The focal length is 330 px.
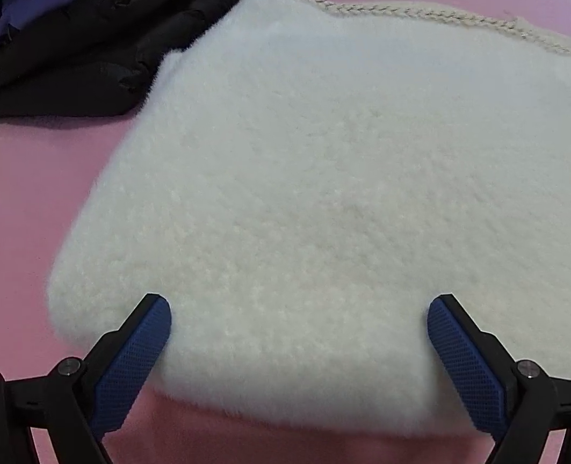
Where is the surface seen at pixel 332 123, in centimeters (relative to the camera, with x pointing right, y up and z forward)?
(2.3, 5.4, 15.8)

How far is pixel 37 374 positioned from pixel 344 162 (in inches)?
7.83

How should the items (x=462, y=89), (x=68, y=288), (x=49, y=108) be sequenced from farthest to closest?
(x=49, y=108) → (x=462, y=89) → (x=68, y=288)

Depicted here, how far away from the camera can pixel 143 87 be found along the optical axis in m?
0.210

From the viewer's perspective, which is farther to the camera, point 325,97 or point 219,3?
point 219,3

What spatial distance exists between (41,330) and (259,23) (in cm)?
24.9

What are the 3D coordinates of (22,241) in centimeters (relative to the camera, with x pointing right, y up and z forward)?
(-17.9, -1.1, 17.2)

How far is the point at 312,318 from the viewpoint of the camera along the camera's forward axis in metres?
0.114

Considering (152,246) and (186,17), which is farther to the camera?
(186,17)

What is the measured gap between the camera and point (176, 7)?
213 millimetres

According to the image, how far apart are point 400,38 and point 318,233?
166 millimetres

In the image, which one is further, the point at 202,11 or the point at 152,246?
the point at 202,11

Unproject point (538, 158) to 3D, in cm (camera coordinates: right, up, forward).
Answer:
(13.6, 3.7, 13.6)

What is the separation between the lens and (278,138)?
0.157m

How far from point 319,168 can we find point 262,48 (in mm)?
108

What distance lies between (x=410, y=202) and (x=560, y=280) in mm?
81

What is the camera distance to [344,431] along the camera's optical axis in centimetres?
10.8

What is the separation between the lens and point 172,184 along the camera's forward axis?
5.84 inches

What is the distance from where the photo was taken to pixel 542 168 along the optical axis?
0.133 m

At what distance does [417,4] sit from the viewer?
224mm

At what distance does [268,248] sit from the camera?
13.0 cm

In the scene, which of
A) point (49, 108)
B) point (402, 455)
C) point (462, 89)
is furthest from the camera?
point (49, 108)

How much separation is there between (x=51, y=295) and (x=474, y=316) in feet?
0.608
